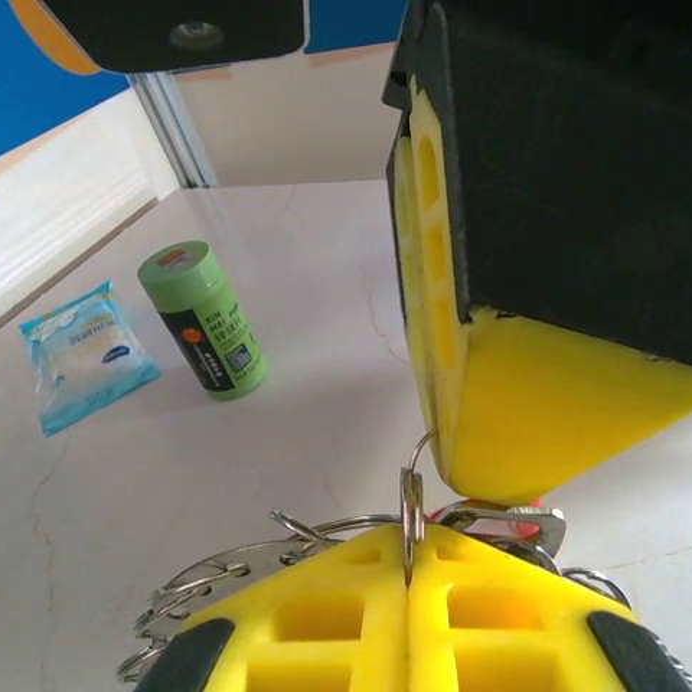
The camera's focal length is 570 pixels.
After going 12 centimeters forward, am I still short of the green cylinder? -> Yes
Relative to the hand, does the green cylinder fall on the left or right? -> Left
